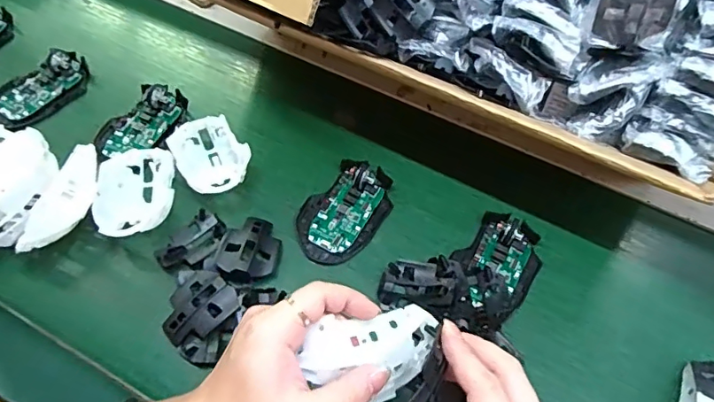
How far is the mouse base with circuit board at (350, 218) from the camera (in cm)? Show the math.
Edges: (383, 170), (306, 256)
Real size ≈ 11.4 cm
Apparent size = √((383 - 306)² + (256 - 170)²) = 115 px
Focal length ≈ 510 px
Depth = focal length × real size / apparent size = 510 × 11.4 / 115 = 50.6 cm
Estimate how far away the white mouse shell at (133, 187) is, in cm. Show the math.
Edges: (132, 149), (132, 235)
Real size ≈ 8.4 cm
Apparent size = 235 - 149 = 86 px
Depth = focal length × real size / apparent size = 510 × 8.4 / 86 = 49.8 cm
